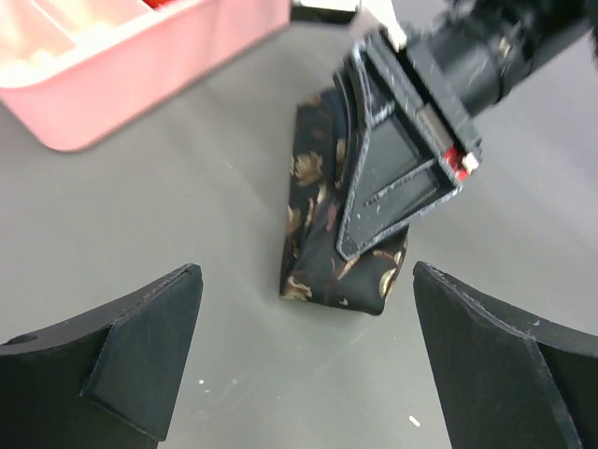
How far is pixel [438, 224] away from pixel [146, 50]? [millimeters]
It's about 262 mm.
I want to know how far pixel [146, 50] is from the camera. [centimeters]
About 25.4 cm from the camera.
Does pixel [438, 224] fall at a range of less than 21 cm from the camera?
No.
